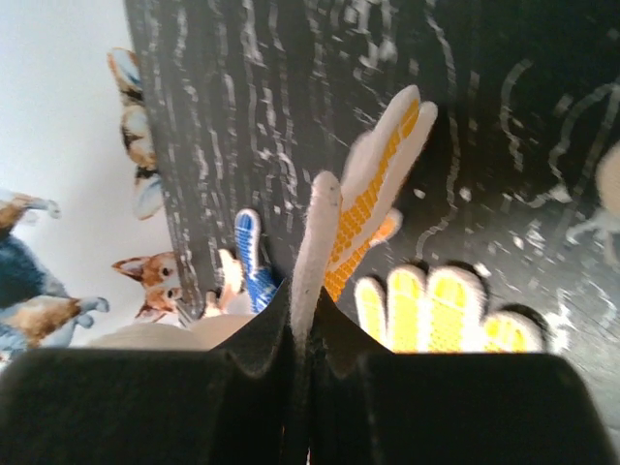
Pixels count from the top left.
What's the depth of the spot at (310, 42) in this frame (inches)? Approximately 9.3 in.
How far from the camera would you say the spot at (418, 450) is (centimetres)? Approximately 2.8 cm.
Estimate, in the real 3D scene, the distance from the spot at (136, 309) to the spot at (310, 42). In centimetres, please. Approximately 65.8 cm.
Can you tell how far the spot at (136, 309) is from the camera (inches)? Approximately 28.9 in.
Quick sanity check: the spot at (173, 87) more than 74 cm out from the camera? No.
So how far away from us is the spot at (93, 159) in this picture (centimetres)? Approximately 64.4 cm.
